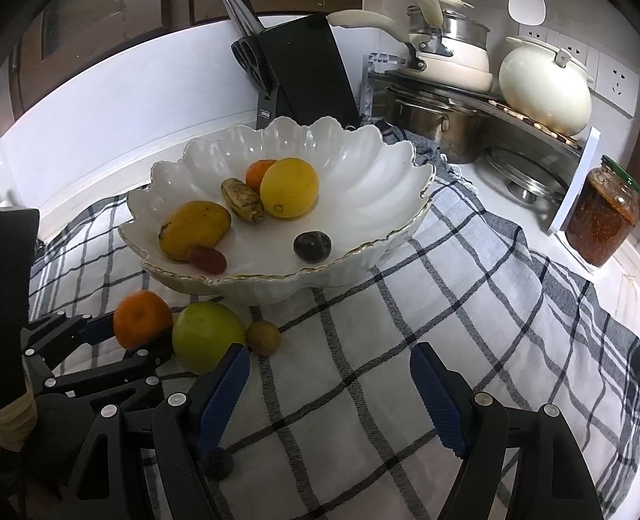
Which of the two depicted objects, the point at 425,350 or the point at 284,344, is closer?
the point at 425,350

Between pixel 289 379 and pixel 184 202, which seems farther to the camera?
pixel 184 202

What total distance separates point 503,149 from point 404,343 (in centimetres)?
42.4

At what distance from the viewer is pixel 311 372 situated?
0.16 metres

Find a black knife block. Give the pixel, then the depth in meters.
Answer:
(305, 73), 0.301 meters

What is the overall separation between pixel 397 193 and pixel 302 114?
8.22 inches

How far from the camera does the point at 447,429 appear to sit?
0.06 metres

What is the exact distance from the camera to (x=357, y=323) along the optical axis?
181 millimetres

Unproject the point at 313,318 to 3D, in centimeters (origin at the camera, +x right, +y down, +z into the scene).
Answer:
(-0.5, 4.2, 18.5)

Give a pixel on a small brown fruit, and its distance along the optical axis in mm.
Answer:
[263,337], 158 mm

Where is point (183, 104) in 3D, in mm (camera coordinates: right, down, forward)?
(-233, -266, 343)

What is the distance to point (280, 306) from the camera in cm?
19.2

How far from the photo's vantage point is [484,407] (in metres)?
0.06

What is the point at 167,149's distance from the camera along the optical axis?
1.208 feet

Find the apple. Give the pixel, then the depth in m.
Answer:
(207, 336), 0.136 m

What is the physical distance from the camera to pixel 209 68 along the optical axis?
0.32m

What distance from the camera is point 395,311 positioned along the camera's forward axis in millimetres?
188

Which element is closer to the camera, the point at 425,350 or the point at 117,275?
the point at 425,350

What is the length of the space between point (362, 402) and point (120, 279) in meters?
0.26

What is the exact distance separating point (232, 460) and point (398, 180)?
0.879 feet

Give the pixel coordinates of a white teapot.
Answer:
[546, 86]
